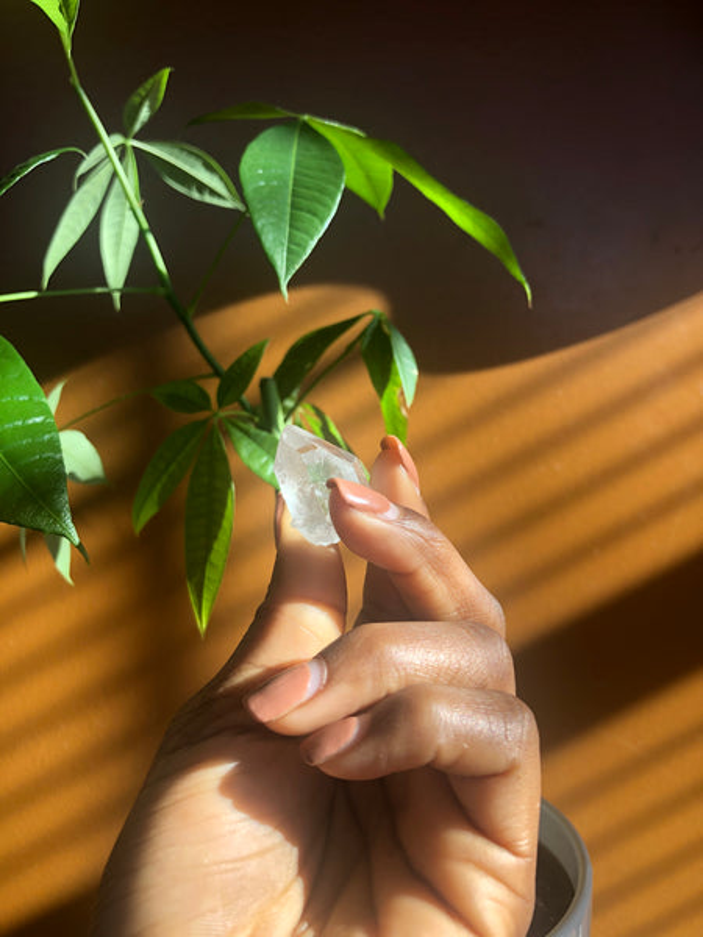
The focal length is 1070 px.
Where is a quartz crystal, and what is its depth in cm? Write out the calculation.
Pixel: (311, 480)
Opposite edges: (305, 430), (322, 545)
Span in pixels = √((322 - 305)² + (545 - 430)²) = 116 px
True span ≈ 2.3 cm
Distance = focal length × true span / span in pixels = 1070 × 2.3 / 116 = 21.2 cm
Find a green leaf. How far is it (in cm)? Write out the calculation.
Pixel: (208, 525)
Opposite edges: (200, 633), (214, 430)
Span in pixels = √((214 - 200)² + (633 - 430)²) = 203 px
True span ≈ 4.8 cm
Distance = focal length × true span / span in pixels = 1070 × 4.8 / 203 = 25.3 cm
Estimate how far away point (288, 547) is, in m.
0.21
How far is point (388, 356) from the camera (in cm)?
25.5
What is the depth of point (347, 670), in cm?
18.3
